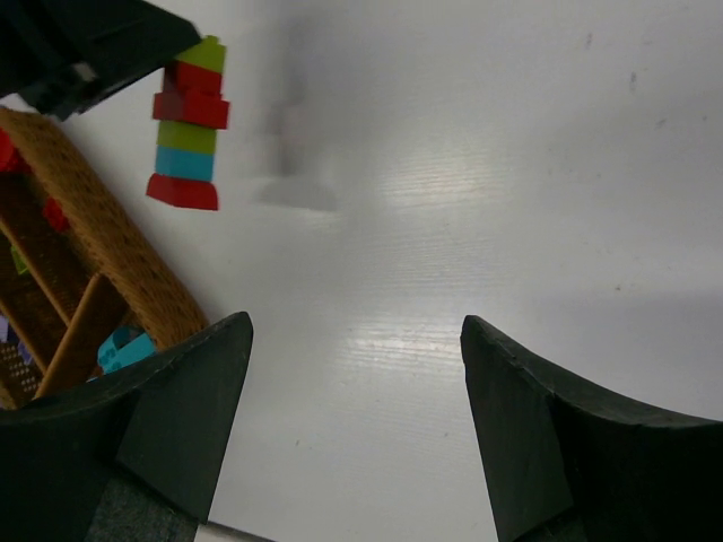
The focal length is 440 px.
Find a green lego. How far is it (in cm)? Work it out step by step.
Pixel: (207, 55)
Opposite edges: (199, 66), (208, 36)
Size in the image = √((208 − 199)² + (66 − 36)²) = 31 px
Real size ≈ 2.0 cm
Distance = focal length × real size ÷ size in the image = 440 × 2.0 ÷ 31 = 28.4 cm
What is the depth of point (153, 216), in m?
0.459
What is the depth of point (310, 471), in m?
0.403
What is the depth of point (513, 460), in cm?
9.3
